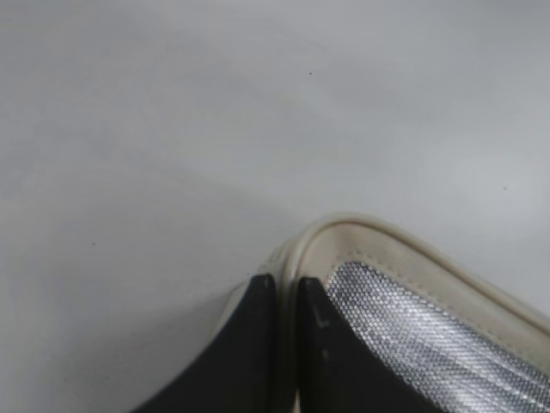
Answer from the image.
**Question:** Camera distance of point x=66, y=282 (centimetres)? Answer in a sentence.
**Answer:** The range from the camera to point x=66, y=282 is 23.1 centimetres.

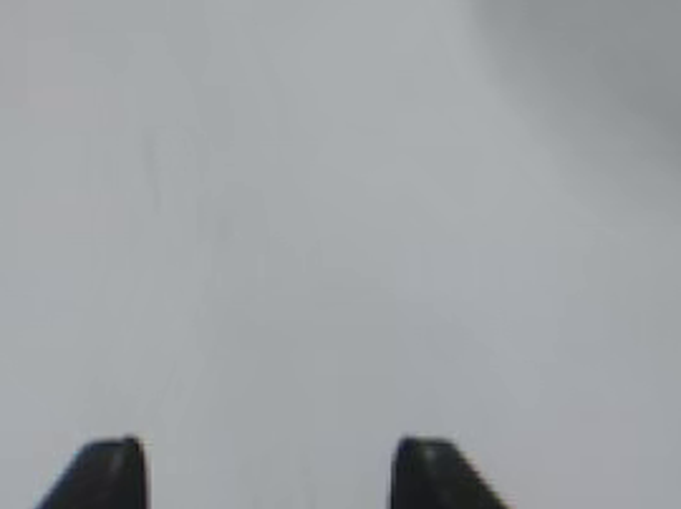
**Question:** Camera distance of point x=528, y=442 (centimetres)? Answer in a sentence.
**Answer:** The range from the camera to point x=528, y=442 is 38.2 centimetres.

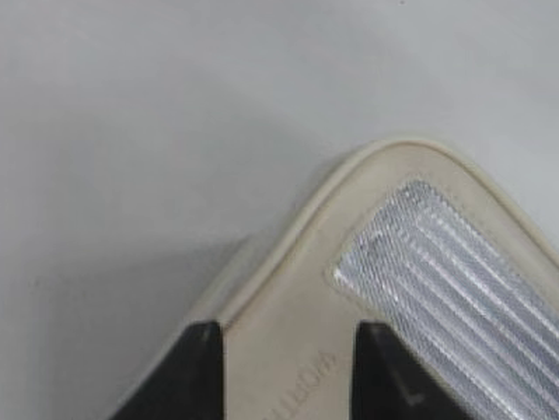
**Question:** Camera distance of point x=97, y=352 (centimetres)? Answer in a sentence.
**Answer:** The range from the camera to point x=97, y=352 is 30.8 centimetres.

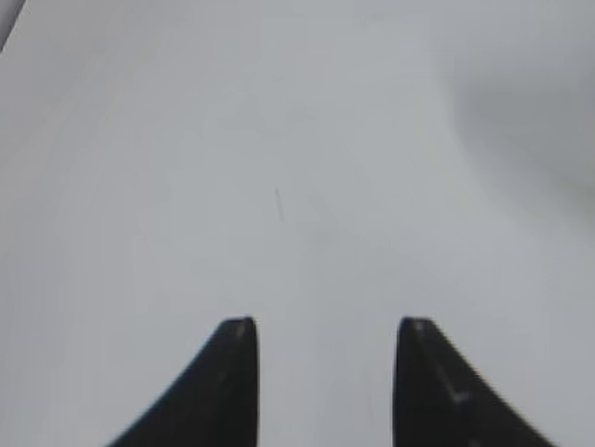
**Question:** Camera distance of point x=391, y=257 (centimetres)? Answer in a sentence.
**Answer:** The range from the camera to point x=391, y=257 is 43.3 centimetres.

